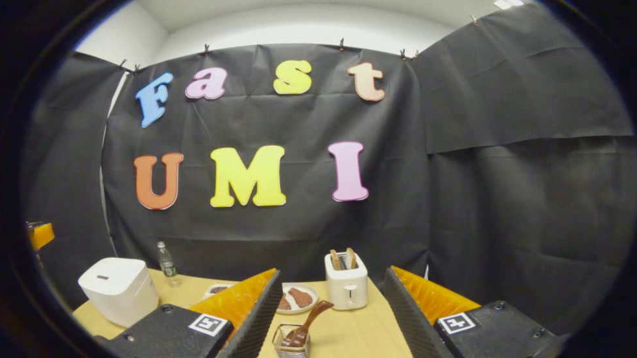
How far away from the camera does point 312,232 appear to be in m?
0.921

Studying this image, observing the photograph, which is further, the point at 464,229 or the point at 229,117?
the point at 229,117

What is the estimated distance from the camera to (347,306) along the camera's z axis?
1.803 ft

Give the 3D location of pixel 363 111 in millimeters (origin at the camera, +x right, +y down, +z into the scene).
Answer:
(236, -414, 1036)

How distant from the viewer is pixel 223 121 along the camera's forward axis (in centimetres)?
93.3

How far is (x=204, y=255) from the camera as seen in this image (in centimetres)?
81.9

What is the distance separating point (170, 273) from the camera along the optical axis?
0.608 metres

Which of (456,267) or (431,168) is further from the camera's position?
(431,168)

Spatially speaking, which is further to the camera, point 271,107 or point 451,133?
point 271,107

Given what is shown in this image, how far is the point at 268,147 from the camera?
3.159ft

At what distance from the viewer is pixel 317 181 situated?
95.8 cm

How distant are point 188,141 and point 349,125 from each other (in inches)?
32.60

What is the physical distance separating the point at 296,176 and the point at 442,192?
0.730 m

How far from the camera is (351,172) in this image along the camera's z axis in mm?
970

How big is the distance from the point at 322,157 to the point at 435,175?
23.47 inches

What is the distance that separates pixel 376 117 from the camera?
3.346 ft

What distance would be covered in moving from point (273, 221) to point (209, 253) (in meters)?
0.374

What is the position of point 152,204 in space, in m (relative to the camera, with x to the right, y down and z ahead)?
(-0.835, 0.126, 0.778)

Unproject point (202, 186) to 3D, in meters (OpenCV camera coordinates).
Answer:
(-0.554, 0.033, 0.878)

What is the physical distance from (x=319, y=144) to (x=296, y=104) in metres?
0.273

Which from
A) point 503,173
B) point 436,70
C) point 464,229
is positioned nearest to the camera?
point 503,173

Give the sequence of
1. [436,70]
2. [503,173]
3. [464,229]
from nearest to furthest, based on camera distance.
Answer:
[503,173], [464,229], [436,70]

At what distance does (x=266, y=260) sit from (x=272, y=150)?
58.8 cm
